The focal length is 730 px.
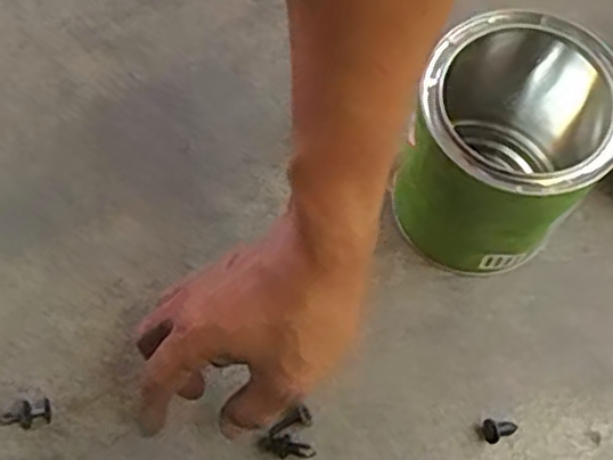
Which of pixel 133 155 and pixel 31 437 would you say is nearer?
pixel 31 437

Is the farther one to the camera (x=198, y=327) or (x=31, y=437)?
(x=31, y=437)

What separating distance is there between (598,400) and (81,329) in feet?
1.07

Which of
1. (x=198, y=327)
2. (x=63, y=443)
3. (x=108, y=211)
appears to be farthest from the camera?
(x=108, y=211)

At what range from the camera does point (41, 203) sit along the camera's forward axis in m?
0.50

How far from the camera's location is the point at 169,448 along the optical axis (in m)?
0.44

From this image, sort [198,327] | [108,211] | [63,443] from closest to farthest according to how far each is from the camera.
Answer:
[198,327], [63,443], [108,211]

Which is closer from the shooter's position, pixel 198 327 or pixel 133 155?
pixel 198 327

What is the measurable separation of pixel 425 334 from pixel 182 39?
0.924 feet

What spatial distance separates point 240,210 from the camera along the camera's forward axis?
1.628 feet

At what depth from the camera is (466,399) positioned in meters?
0.45

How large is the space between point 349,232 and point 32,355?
0.24 metres

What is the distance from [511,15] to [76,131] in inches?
11.98

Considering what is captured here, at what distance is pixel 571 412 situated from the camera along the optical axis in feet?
1.46

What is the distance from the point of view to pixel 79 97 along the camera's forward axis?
530 mm

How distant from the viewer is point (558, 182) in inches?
14.14

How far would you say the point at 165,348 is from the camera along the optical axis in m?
0.38

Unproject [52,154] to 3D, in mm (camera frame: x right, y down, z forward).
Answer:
(-178, -53, 515)

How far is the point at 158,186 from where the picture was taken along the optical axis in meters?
0.50

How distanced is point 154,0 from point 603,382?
1.369 feet

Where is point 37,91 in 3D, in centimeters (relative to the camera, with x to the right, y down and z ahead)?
(-19.6, -10.1, 53.3)

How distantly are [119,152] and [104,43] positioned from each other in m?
0.09

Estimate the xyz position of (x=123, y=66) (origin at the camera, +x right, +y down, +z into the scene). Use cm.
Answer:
(-13.5, -12.1, 54.1)
